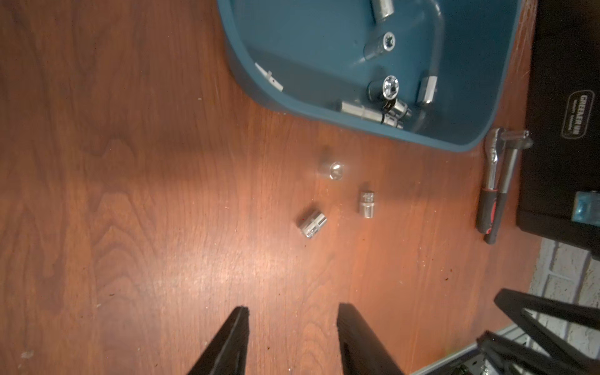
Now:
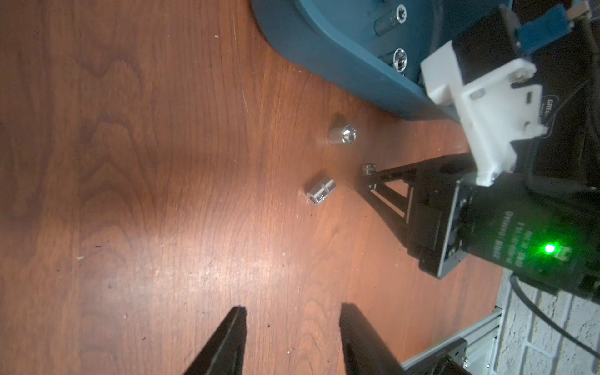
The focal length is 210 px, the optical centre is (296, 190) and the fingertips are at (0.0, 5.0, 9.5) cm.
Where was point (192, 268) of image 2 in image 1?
[193, 304]
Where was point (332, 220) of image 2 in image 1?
[327, 247]
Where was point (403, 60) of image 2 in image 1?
[395, 87]
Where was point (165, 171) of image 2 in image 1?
[163, 225]
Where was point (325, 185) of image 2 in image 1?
[316, 220]
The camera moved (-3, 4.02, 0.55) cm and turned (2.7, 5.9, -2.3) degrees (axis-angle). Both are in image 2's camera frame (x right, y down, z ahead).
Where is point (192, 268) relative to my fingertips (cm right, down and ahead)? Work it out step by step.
Match in image 1: (193, 304)
Lens distortion: small, but non-square pixels can throw off triangulation
Estimated depth ≈ 15.9 cm
Right of the camera ≈ -7.9 cm
Down from the camera ≈ 5.5 cm
From the fingertips = (right, down, depth) - fingertips = (-7.9, 5.5, 15.9) - (0.0, 5.0, 9.5) = (-7.9, 0.5, 6.4) cm
Would closing now pinch that exact spot? no
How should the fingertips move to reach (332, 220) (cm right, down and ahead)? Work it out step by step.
Match in image 1: (327, 247)
Lens distortion: small
Corrected for the turn = (327, 247) rotated by (-2.7, -5.9, 2.3) degrees = (303, 258)
Parallax in y = 258 - 220 = 38 px
Pixels from centre = 258 - 190 = 68 px
Depth = (focal length · move down - pixels from centre · move ahead) / parallax = (210 · 4.02 - 68 · 0.55) / 38 = (844.2 - 37.4) / 38 = 806.8 / 38 = 21.2 cm
Right of the camera ≈ 3.6 cm
Down from the camera ≈ 2.8 cm
From the fingertips = (right, down, depth) - fingertips = (3.6, 2.8, 21.2) - (0.0, 5.0, 9.5) = (3.6, -2.2, 11.7) cm
Would closing now pinch that exact spot? no
